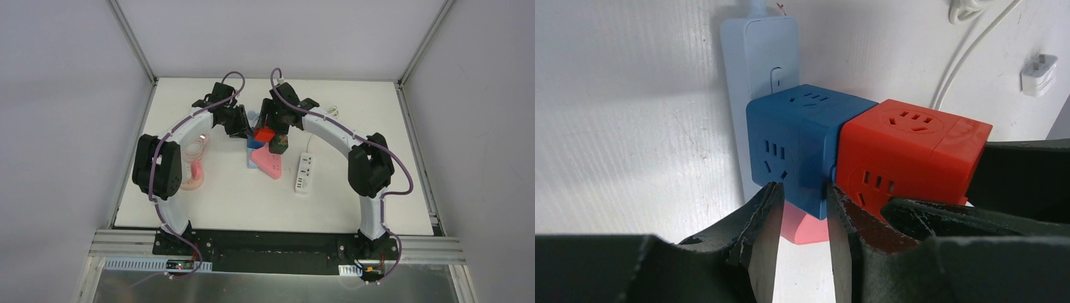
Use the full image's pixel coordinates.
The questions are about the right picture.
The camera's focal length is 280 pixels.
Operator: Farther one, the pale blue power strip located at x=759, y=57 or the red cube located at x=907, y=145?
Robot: The pale blue power strip
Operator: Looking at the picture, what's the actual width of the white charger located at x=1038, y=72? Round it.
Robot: 2 in
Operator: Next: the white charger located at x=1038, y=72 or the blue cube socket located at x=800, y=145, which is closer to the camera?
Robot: The blue cube socket
